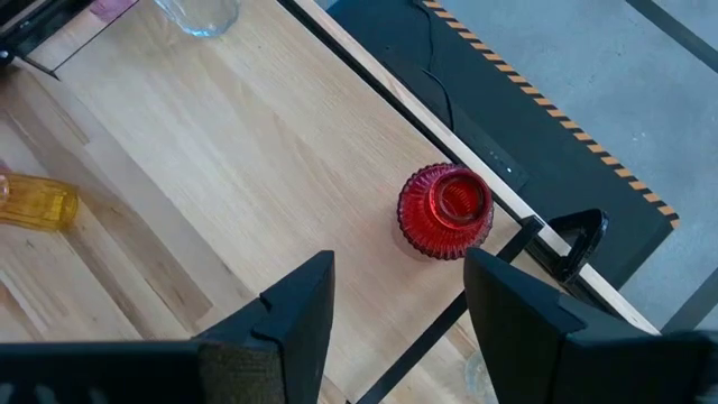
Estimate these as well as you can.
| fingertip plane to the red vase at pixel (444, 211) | 7.6 cm |
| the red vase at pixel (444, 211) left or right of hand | Right |
